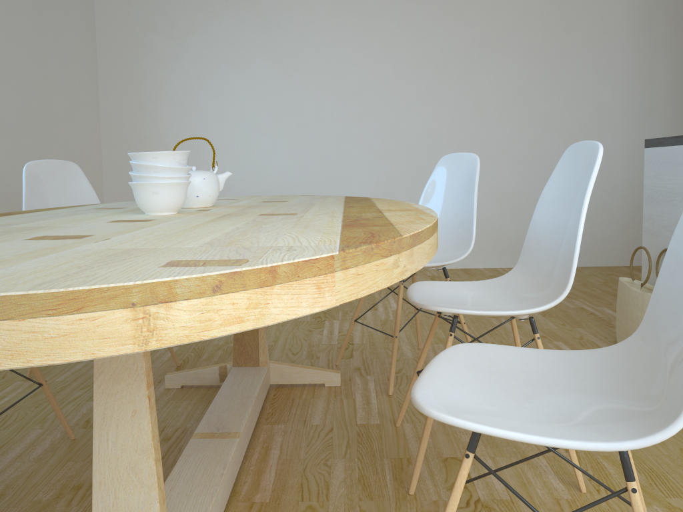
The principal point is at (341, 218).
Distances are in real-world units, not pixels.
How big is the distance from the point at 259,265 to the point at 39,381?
58.5 inches

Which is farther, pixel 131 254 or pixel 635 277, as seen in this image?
pixel 635 277

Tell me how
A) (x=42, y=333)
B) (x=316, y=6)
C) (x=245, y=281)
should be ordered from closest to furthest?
(x=42, y=333), (x=245, y=281), (x=316, y=6)

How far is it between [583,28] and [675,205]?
2.88 metres

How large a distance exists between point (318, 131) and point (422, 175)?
3.08 ft

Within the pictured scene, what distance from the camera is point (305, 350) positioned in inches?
108

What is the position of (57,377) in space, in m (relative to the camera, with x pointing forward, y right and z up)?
(2.43, -1.17, -0.65)

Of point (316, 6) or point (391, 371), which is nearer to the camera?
point (391, 371)

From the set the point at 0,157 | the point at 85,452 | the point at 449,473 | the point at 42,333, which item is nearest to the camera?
the point at 42,333

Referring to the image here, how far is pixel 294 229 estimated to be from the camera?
103cm

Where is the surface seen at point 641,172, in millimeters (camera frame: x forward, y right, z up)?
(4888, 2483, 385)

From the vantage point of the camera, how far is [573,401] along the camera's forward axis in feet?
3.17

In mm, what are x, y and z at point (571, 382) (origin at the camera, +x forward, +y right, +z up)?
(1034, 404, -287)

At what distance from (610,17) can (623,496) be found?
431cm

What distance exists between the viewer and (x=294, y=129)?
16.0 ft

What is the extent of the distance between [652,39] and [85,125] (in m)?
4.60

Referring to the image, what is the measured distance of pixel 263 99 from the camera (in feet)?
16.0

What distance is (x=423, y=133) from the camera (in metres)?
4.88

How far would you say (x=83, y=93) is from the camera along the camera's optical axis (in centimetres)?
460

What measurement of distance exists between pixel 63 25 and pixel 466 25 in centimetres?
309

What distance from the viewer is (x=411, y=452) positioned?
174 centimetres

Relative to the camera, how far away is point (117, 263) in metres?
0.67

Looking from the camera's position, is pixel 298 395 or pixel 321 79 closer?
pixel 298 395
